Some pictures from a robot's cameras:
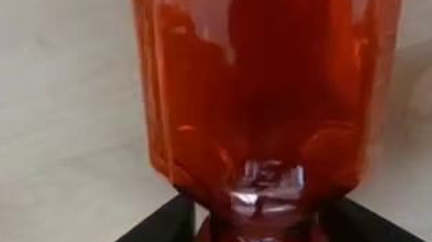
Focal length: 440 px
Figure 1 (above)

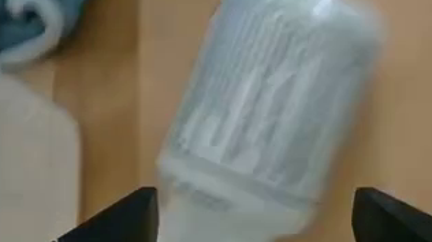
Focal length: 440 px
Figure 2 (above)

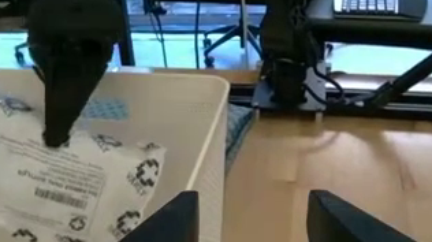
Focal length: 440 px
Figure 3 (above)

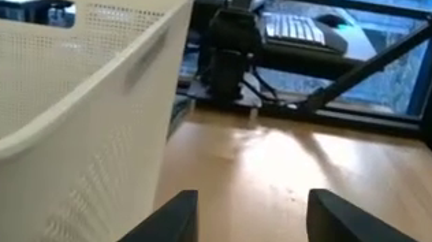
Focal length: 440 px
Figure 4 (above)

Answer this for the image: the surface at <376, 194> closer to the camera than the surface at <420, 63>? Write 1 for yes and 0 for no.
1
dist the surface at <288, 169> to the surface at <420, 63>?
35.3 centimeters.
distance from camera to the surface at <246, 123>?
73.1 centimeters.
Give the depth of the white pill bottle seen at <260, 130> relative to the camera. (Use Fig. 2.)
11.6 centimeters.
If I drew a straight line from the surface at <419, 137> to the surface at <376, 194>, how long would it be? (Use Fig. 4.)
27.7 centimeters.
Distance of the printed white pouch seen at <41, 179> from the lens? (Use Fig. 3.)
37.3 centimeters.
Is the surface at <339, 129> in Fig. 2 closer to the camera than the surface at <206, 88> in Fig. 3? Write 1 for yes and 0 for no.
1
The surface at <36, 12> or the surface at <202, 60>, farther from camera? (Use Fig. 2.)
The surface at <36, 12>.
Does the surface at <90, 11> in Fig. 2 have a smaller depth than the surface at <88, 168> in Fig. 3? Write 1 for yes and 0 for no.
1
